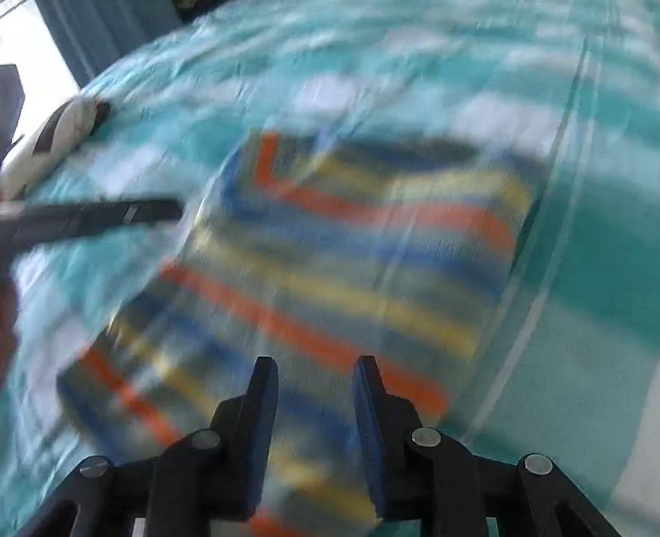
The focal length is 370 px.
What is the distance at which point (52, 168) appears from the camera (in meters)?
0.488

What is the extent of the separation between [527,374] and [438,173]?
0.121 metres

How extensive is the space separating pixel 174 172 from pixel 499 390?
0.324 m

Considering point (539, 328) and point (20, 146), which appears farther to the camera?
point (20, 146)

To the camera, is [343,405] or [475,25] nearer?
[343,405]

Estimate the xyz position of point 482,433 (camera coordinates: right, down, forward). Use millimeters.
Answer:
(62, 66, 130)

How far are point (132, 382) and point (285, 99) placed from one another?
304 mm

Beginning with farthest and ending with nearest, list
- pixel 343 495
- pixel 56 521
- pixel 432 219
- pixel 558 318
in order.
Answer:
pixel 432 219, pixel 558 318, pixel 343 495, pixel 56 521

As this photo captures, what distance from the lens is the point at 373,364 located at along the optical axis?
0.368 feet

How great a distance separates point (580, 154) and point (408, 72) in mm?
195

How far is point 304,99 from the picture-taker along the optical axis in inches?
13.51

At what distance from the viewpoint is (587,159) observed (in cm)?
20.0

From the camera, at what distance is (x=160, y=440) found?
0.494 ft

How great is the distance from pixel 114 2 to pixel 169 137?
164.3cm

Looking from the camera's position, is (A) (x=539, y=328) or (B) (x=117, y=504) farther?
(A) (x=539, y=328)

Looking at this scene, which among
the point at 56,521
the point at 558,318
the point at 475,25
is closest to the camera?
the point at 56,521

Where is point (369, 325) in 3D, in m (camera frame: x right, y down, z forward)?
(0.016, 0.024, 0.154)

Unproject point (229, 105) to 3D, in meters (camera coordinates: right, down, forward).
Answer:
(-0.113, -0.186, 0.385)

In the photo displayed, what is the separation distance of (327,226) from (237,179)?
78mm

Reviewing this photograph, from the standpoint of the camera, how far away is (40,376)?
21.6cm

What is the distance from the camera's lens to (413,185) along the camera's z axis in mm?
203

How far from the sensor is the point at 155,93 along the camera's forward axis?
1.739 ft

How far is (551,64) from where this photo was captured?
294mm
